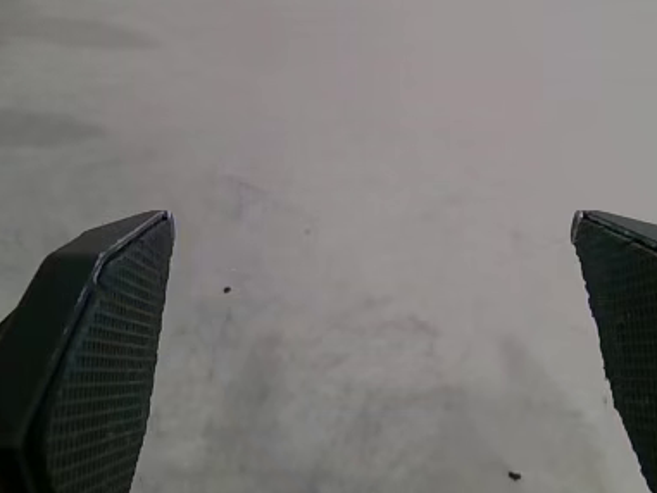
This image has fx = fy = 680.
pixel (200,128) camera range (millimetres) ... 271
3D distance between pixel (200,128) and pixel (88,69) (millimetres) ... 73
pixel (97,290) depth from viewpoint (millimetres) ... 73
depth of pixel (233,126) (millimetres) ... 273
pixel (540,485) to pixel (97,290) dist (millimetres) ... 133
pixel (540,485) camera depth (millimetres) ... 169
